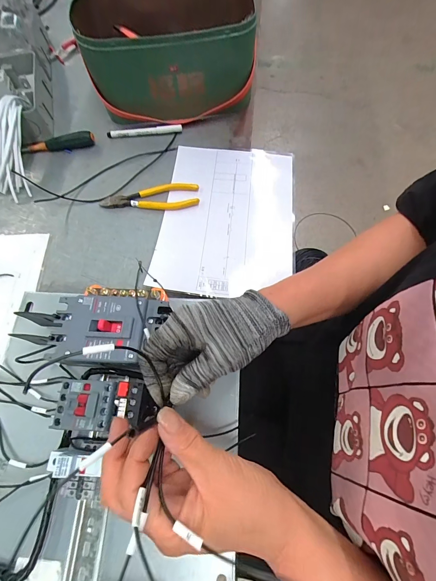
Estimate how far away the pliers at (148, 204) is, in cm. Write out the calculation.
Opposite edges: (99, 204), (199, 199)
Actual span across the line of sight ≈ 17.0 cm
Span in the image = √((199 - 99)² + (204 - 199)²) = 100 px
Focal length ≈ 280 px
Distance from the camera = focal length × actual span / span in the image = 280 × 17.0 / 100 = 47.6 cm
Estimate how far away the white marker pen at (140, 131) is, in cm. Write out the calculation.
Opposite edges: (107, 134), (182, 128)
Actual span across the line of sight ≈ 14.4 cm
Span in the image = √((182 - 107)² + (134 - 128)²) = 75 px
Distance from the camera = focal length × actual span / span in the image = 280 × 14.4 / 75 = 53.8 cm
